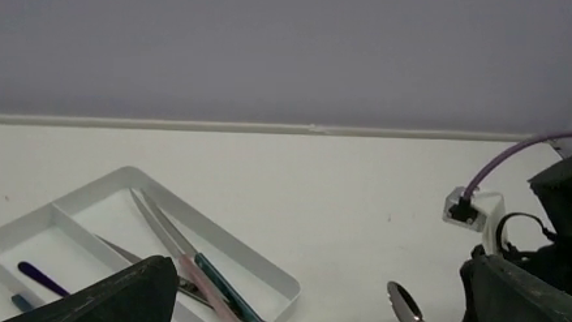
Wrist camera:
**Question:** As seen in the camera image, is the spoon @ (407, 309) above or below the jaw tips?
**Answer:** below

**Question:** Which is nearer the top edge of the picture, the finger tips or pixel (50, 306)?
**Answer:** the finger tips

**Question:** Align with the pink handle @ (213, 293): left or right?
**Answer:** left

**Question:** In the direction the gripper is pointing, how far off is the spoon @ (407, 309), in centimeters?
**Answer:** about 17.0 centimeters

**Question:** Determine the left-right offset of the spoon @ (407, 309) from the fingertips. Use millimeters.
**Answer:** right: 73 millimeters

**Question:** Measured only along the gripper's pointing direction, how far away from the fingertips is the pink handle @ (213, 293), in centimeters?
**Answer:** about 18.0 centimeters

